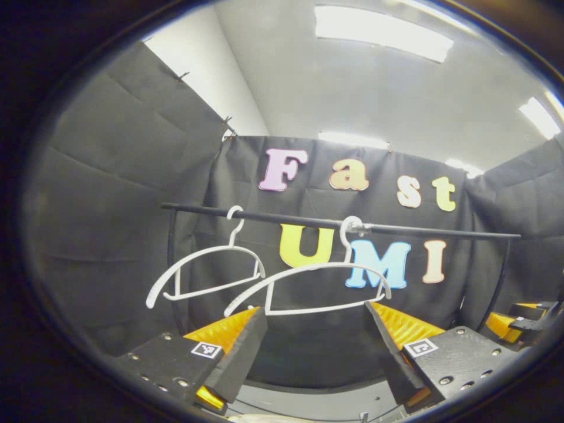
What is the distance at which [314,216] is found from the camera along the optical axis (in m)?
1.041

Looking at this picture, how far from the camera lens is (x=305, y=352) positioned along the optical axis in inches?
30.44

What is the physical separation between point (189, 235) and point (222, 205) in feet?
0.989

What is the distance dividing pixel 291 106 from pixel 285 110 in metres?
0.159

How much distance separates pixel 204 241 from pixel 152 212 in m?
0.382

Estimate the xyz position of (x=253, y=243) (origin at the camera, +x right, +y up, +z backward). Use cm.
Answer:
(-16.4, -20.3, -103.7)

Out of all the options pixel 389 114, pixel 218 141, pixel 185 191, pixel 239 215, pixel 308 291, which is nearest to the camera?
pixel 239 215

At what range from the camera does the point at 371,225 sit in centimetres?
33.5

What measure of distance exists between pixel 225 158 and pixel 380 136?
247.1cm

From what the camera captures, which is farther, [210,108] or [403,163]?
[210,108]

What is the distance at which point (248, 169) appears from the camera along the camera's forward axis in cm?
123.4

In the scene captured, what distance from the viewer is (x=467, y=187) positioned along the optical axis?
2.084 ft

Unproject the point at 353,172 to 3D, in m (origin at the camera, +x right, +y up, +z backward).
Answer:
(0.425, 0.270, -1.042)

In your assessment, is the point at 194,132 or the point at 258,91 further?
the point at 258,91

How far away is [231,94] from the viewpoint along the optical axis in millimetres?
1814

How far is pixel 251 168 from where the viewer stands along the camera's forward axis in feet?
4.056

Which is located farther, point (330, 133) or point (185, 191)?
point (330, 133)

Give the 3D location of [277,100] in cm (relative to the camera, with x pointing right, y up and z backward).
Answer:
(-15.4, 191.4, -239.7)

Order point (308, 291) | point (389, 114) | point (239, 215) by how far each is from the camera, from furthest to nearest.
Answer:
point (389, 114) > point (308, 291) > point (239, 215)

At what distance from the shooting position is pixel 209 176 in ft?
4.060

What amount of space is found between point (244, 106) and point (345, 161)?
6.212ft

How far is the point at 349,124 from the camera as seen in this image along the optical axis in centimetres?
249.0

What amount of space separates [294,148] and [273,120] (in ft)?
7.081
